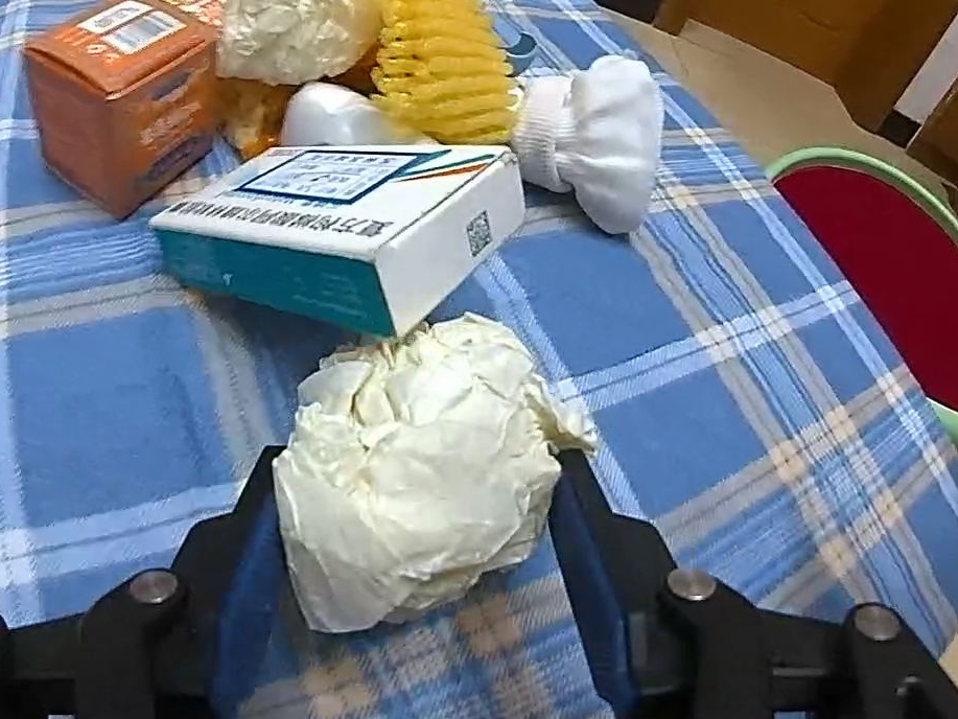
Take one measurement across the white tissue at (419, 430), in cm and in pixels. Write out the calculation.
True size ≈ 4.7 cm
Edge pixels: (392, 341), (468, 589)
Apparent size = √((468 - 392)² + (589 - 341)²) = 259 px
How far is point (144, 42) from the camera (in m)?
0.158
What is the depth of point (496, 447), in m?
0.103
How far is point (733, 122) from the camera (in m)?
1.535
